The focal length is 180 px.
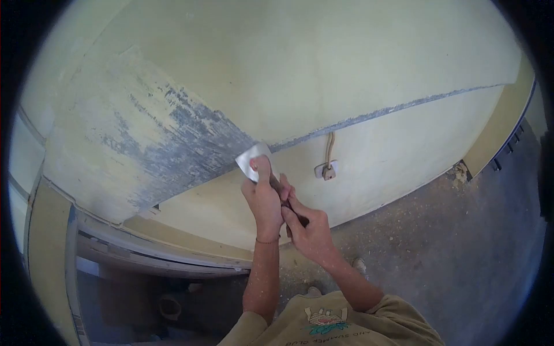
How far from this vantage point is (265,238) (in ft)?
0.923

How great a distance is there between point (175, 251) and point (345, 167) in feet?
2.729

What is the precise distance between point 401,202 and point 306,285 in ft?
3.629

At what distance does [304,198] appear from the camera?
744 mm

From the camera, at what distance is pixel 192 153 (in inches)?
10.65

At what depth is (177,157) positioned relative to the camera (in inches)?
10.62

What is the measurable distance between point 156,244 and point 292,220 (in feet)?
2.201

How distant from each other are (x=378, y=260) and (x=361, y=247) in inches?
7.70

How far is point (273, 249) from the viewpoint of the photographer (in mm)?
298

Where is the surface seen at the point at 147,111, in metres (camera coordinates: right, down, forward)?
(-0.183, -0.088, 0.180)

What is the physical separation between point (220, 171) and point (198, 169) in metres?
0.044

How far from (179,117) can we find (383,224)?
1.556m

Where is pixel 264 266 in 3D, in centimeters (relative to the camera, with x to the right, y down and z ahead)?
(-3.1, 16.3, 29.1)

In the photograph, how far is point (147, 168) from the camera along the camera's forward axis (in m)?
0.263

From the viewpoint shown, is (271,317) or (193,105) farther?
(271,317)

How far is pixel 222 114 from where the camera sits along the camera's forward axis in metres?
0.228

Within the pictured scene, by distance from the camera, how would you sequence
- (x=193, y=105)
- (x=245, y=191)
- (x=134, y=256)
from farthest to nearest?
(x=134, y=256)
(x=245, y=191)
(x=193, y=105)

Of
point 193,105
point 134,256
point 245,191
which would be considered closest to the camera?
point 193,105

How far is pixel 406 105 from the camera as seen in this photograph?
0.285 meters

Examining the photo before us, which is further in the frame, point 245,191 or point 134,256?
point 134,256

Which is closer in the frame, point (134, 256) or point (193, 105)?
point (193, 105)

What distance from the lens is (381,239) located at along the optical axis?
123.3cm

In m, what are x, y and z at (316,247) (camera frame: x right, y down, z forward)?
(0.057, 0.117, 0.271)
